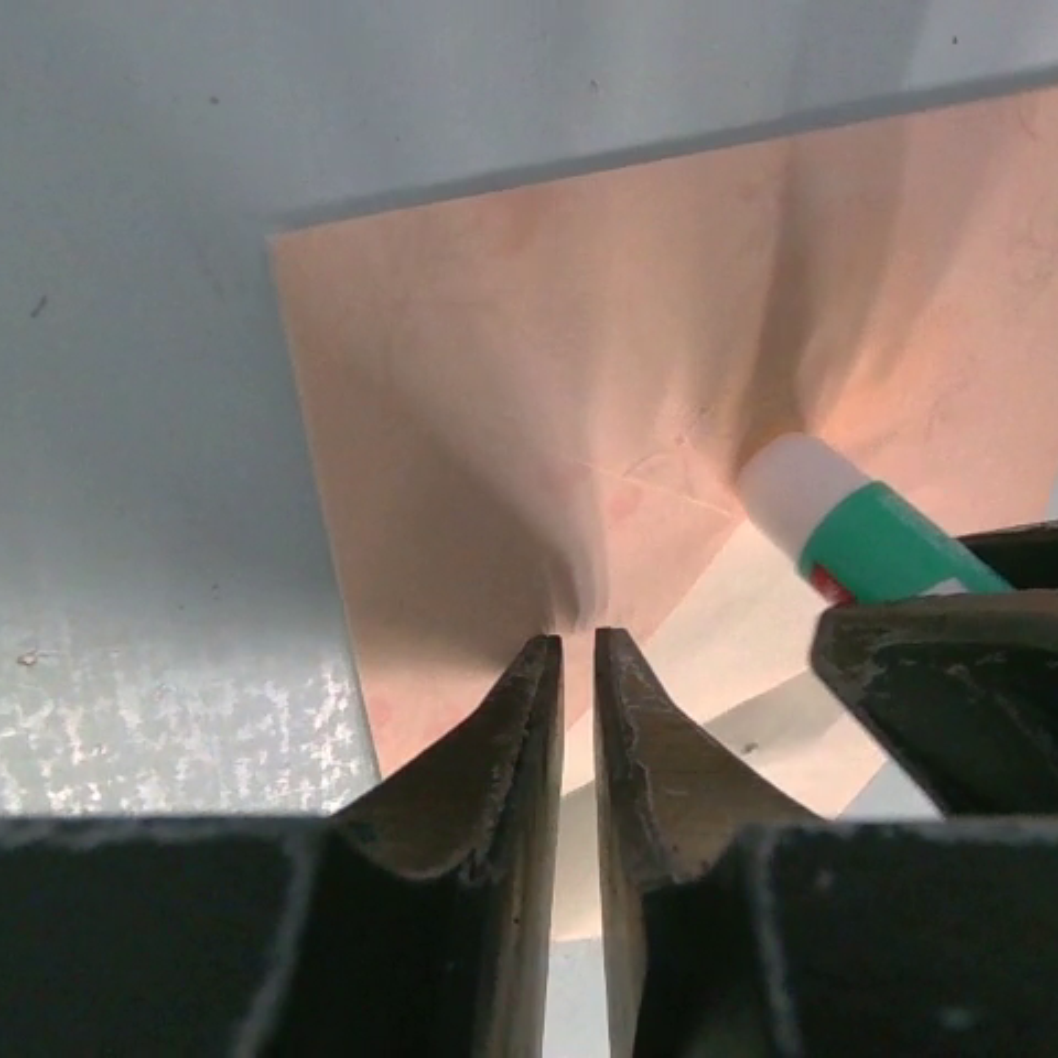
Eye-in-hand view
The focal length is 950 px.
* **grip width for the white cap:** 1.6 centimetres
* **spatial distance the green glue stick seen at (873, 552) to the white cap seen at (796, 479):** 1.9 centimetres
* **the white cap z-depth:** 14.7 centimetres
